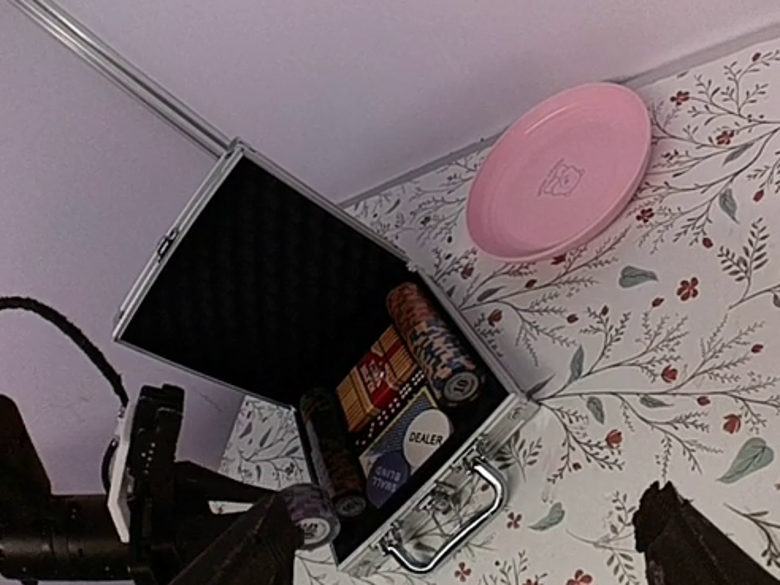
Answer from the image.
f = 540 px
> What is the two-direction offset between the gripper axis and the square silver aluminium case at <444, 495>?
left by 1.1 centimetres, down by 23.2 centimetres
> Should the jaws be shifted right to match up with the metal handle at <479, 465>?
yes
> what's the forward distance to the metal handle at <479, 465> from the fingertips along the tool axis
roughly 18.8 centimetres
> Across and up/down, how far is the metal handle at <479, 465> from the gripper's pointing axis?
right by 1.3 centimetres, down by 19.2 centimetres
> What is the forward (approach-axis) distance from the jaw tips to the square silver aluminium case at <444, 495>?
roughly 19.3 centimetres
